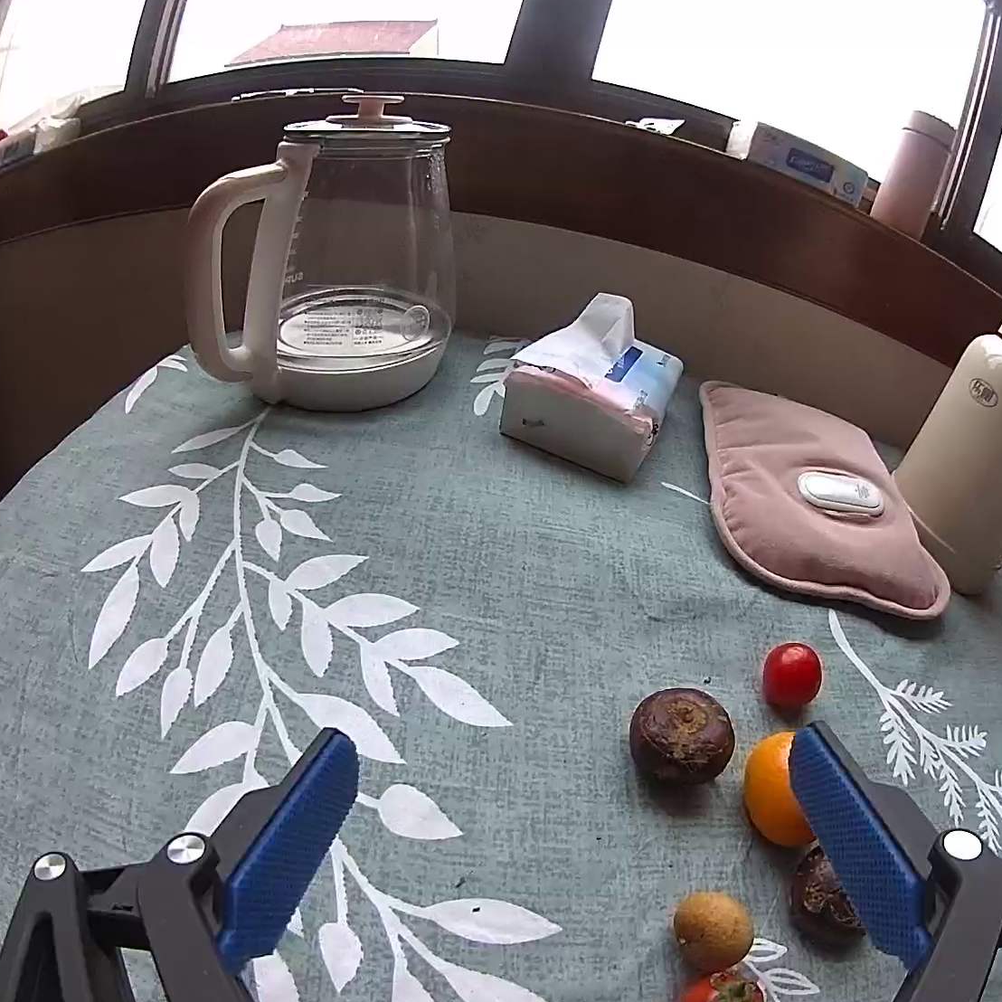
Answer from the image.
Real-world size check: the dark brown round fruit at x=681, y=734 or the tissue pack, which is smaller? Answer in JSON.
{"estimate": "dark brown round fruit"}
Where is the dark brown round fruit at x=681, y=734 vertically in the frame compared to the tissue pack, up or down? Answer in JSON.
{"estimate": "down"}
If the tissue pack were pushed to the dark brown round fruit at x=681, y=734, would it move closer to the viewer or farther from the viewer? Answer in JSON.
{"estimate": "closer"}
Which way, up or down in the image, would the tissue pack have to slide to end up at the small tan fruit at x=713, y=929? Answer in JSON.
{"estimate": "down"}
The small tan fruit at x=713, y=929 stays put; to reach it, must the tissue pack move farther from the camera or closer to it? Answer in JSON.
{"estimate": "closer"}
